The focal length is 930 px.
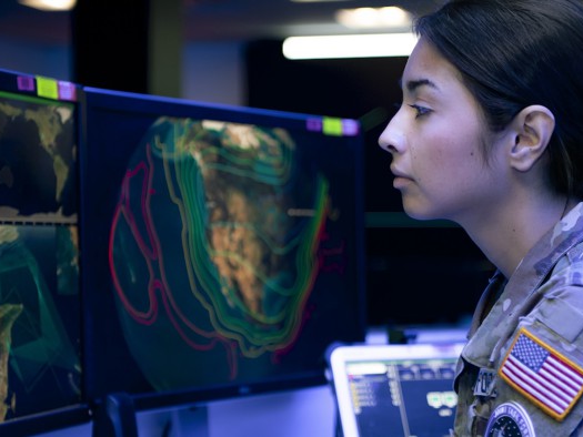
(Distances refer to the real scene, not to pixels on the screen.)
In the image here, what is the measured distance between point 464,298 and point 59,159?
278cm

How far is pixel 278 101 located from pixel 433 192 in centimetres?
324

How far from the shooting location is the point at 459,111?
101 centimetres

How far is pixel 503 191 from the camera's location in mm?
1026

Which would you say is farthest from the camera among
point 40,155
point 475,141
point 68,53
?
point 68,53

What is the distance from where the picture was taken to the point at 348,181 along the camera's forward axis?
183 cm

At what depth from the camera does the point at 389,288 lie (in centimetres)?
407

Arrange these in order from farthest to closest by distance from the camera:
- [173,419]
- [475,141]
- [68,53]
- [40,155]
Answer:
[68,53], [173,419], [40,155], [475,141]

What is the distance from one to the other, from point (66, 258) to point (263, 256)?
0.40 meters

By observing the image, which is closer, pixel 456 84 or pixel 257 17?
pixel 456 84

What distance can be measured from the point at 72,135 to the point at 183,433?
22.9 inches

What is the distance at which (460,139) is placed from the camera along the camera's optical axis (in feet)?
3.32

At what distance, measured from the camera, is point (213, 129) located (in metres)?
1.61

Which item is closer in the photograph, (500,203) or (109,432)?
(500,203)

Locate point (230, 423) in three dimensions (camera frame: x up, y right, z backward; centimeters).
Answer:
(-39, -12, -180)

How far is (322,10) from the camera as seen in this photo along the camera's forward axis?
434 cm

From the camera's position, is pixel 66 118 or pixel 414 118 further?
pixel 66 118

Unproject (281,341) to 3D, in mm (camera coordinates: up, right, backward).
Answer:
(-224, -18, -1700)

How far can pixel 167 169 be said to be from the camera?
154 centimetres

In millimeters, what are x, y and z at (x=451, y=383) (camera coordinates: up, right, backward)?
(-280, 271, -1560)

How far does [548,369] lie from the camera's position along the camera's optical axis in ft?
2.66

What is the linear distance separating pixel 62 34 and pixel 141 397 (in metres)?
2.86

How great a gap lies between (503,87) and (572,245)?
19cm
